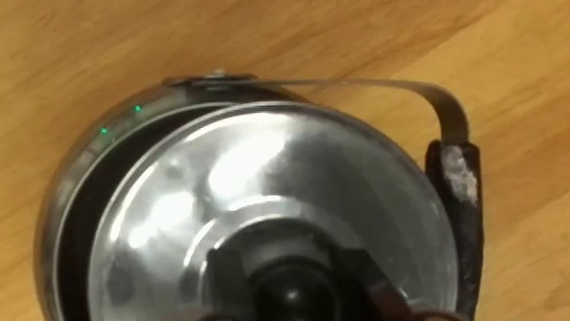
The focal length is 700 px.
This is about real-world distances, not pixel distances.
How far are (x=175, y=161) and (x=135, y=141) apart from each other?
0.044 feet

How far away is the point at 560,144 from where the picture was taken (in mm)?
294

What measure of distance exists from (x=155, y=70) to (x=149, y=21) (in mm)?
18

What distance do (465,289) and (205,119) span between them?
0.273 feet

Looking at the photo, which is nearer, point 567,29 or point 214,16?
point 214,16

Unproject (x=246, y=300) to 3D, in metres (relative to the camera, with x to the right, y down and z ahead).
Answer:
(-0.008, 0.029, 0.142)

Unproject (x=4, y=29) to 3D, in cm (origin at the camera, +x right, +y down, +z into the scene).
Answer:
(-10.2, -4.9, 24.9)

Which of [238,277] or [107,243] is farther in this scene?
[107,243]

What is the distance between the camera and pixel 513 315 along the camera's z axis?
0.296m

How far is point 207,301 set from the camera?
157 millimetres

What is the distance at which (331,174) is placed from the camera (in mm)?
179

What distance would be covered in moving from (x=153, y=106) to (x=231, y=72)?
88 millimetres

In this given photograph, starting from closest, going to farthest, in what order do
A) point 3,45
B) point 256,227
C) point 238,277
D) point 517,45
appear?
point 238,277 < point 256,227 < point 3,45 < point 517,45

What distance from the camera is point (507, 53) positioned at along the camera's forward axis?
28.7 centimetres

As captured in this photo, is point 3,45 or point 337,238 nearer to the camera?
point 337,238

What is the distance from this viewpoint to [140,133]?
179mm

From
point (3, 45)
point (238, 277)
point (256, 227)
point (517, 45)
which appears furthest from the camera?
point (517, 45)

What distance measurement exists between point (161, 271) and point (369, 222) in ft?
0.177

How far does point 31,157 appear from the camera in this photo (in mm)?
253

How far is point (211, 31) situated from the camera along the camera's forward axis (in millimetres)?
264

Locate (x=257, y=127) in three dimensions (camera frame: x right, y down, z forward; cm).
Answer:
(-0.7, -0.8, 17.7)

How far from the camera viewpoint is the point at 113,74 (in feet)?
0.845
